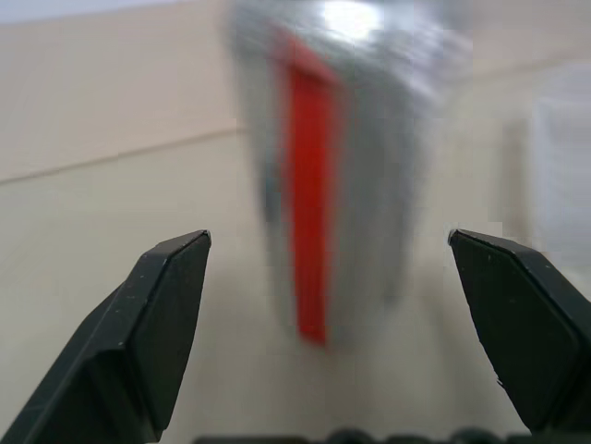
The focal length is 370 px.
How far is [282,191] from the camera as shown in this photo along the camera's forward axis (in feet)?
0.23

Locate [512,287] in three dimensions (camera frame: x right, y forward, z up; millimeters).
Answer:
(44, 74, -13)

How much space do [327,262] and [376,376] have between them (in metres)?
0.05

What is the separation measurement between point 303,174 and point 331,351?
0.218 feet

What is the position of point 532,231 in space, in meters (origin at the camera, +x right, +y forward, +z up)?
(0.096, 0.146, -0.003)

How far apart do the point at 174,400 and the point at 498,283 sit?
72 mm

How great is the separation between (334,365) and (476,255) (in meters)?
0.05

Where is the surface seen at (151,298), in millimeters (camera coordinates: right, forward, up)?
(-26, 65, -13)

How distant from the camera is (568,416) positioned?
6.1 cm

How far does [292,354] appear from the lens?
10.8cm

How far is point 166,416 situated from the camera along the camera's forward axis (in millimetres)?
68

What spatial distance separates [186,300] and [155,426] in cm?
2.5

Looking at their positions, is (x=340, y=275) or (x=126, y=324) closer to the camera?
(x=126, y=324)

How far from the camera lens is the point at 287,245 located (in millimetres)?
79

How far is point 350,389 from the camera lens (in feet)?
0.34

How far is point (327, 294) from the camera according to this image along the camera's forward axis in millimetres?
95

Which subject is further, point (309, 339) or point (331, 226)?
point (309, 339)

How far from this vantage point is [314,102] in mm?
60

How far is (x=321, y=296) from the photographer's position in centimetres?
9.5

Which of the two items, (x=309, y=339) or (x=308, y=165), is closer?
(x=308, y=165)

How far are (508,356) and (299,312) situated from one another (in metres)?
0.06
